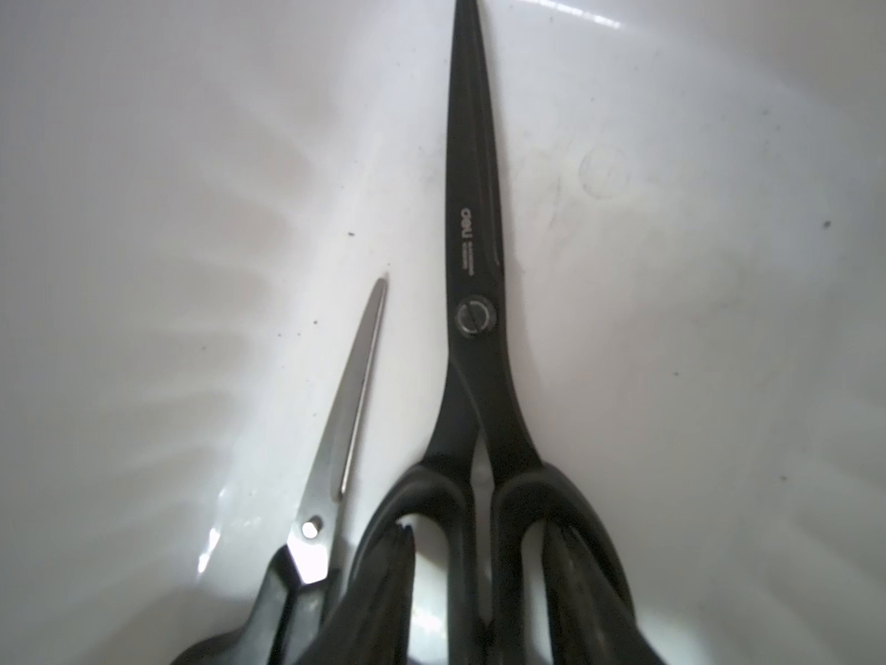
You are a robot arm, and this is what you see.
In image terms, is the heaped scissors at pixel (534, 495) left of the end effector?

No.

